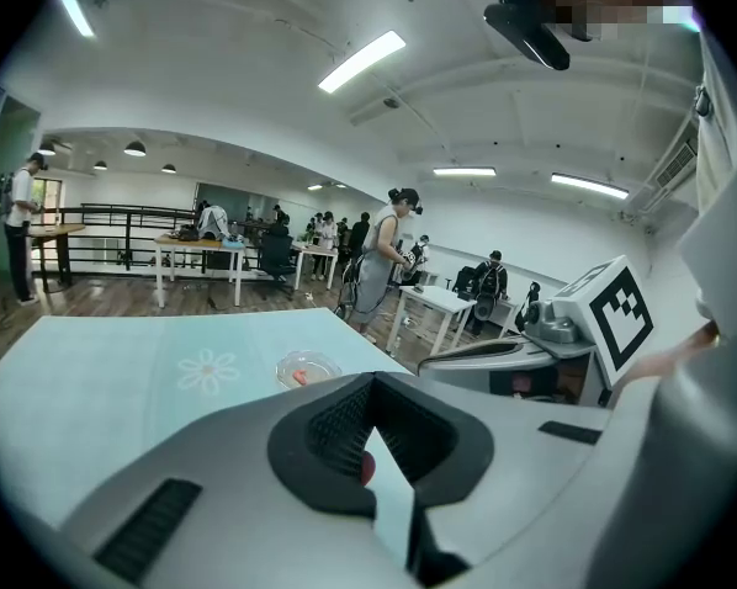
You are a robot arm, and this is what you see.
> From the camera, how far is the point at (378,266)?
about 147.0 centimeters
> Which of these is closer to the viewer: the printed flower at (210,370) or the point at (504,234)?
the printed flower at (210,370)
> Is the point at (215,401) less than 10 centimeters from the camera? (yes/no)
no
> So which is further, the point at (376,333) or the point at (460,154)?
the point at (460,154)
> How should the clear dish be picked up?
Grip it gently by the rim and keep it level so its contents don't spill.
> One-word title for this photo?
Workshop
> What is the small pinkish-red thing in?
It is in a clear, shallow dish.
